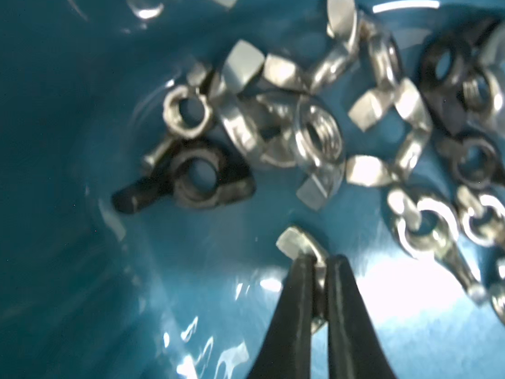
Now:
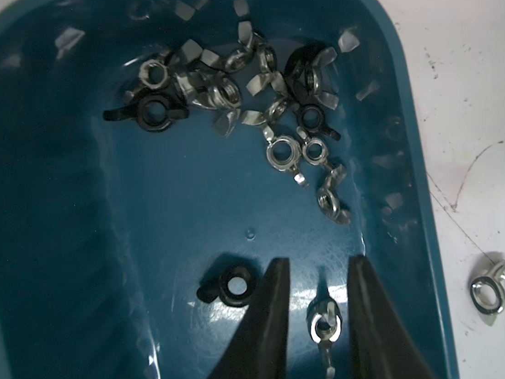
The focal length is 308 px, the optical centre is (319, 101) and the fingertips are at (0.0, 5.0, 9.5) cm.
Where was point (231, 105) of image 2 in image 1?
[327, 157]
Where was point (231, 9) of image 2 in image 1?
out of view
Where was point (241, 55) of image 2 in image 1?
[339, 62]
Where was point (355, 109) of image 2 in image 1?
out of view
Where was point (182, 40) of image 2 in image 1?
[227, 45]
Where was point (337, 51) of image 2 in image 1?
out of view
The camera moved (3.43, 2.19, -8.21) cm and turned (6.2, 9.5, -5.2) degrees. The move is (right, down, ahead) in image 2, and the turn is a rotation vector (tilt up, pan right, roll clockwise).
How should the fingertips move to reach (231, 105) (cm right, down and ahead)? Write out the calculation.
Match in image 1: (327, 157)
Lens distortion: small
Corrected for the turn = (327, 157) rotated by (-6.2, -9.5, 5.2) degrees = (268, 191)
Shift in y = 191 - 105 = 86 px
Pixels from centre = 191 - 101 = 90 px
Depth = (focal length * move down - pixels from centre * move ahead) / shift = (308 * 2.19 - 90 * (-8.21)) / 86 = (674.52 - (-738.9)) / 86 = 1413.42 / 86 = 16.4 cm
Right of the camera = (x - centre x) * depth / focal length = (231 - 319) * 16.4 / 308 = -4.7 cm
Down from the camera = (y - centre y) * depth / focal length = (105 - 101) * 16.4 / 308 = 0.2 cm
From the fingertips = (right, down, depth) - fingertips = (-4.7, 0.2, 16.4) - (0.0, 5.0, 9.5) = (-4.7, -4.8, 6.9) cm
Would closing now pinch that exact spot? no
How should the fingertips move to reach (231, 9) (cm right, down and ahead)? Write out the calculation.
Match in image 1: out of view, so can't triangulate
Estimated depth ~ 15.0 cm
Right of the camera ~ -4.3 cm
Down from the camera ~ -4.2 cm
From the fingertips = (right, down, depth) - fingertips = (-4.3, -4.2, 15.0) - (0.0, 5.0, 9.5) = (-4.3, -9.2, 5.5) cm
Would closing now pinch that exact spot? no
